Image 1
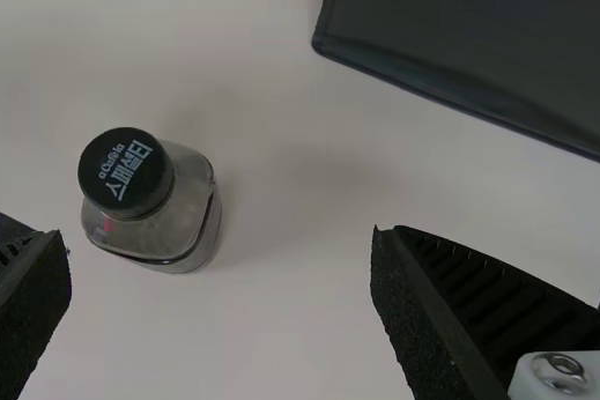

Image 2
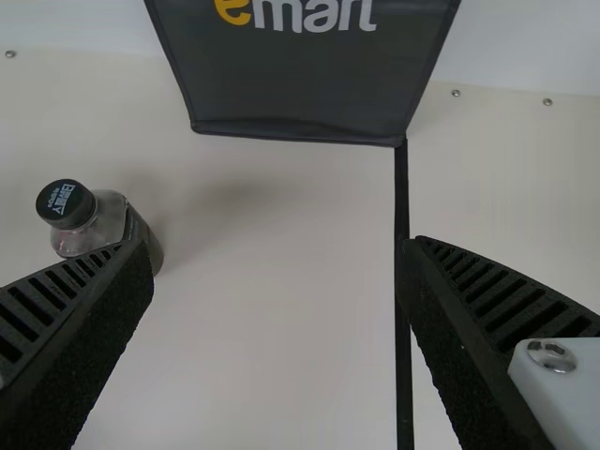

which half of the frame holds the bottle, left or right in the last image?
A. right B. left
B.
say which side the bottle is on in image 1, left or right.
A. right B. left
B.
